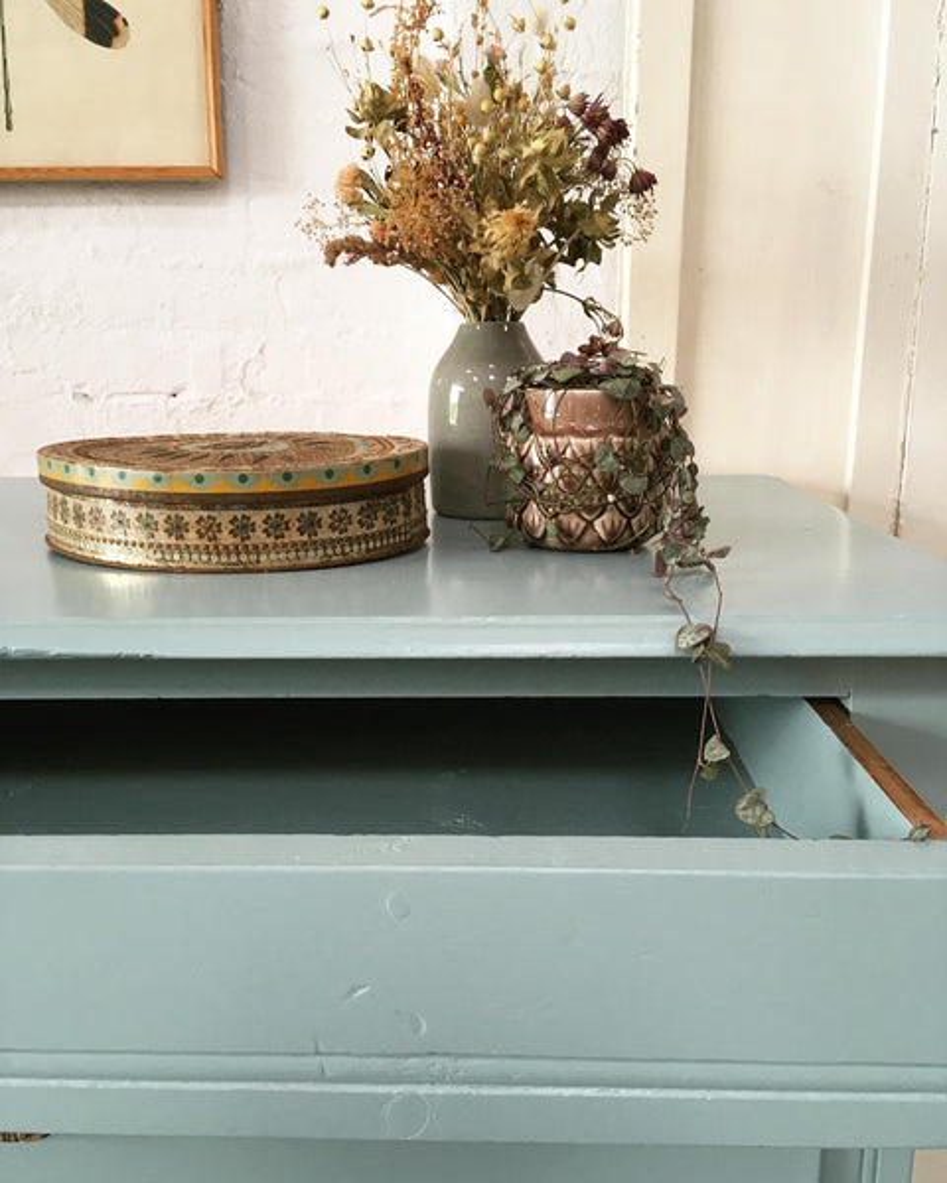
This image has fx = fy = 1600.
Say the depth of the trailing vine plant. (in mm) A rough figure will do. Return JSON.
Answer:
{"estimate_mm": 1042}
i need the depth for the grey ceramic vase
(in mm) A rough figure will do. Return JSON.
Answer:
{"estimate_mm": 1149}
So how far is the trailing vine plant located at (634, 507) from the grey ceramic vase located at (472, 417) in mm? A rough figure will do. Return JSON.
Answer:
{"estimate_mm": 166}
Now determine: the round decorative tin or the spot at pixel (878, 93), which is farther from the camera? Return JSON.
Answer:
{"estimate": "spot at pixel (878, 93)"}
Where along the depth axis is the copper planter pot, counting from the camera in mm? A rough figure will do. Return JSON.
Answer:
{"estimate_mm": 1024}
